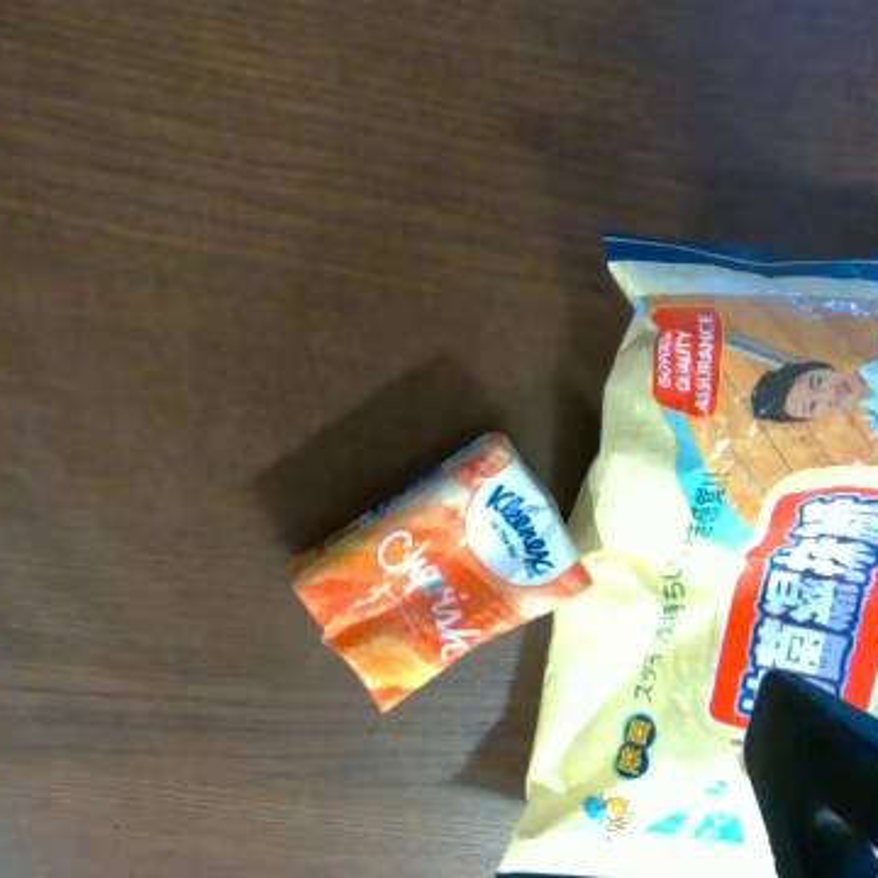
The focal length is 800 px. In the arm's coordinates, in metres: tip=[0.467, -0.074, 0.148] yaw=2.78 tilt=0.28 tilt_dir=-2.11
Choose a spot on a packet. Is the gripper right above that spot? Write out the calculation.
Packet: pixel (784, 515)
Spot straight below the gripper: (337, 458)
Gap right in the picture ≈ 0.124 m
Gap up in the picture ≈ -0.009 m
Picture right, in the arm's axes = (cos(yaw), sin(yaw)) = (cos(2.78), sin(2.78)) = (-0.935, 0.354)
Picture up, in the arm's axes = (-sin(yaw), cos(yaw)) = (-0.354, -0.935)
Move = gap right × picture right + gap up × picture up = 0.124 × (-0.935, 0.354) + (-0.009) × (-0.354, -0.935) = (-0.113, 0.052) m
Goal = tip + move = (0.467, -0.074) + (-0.113, 0.052) = (0.354, -0.022) m
Distance to move = √((-0.113)² + 0.052²) = 0.124 m
Lined up (within 0.02 m)? 0.124 ≥ 0.02, so no
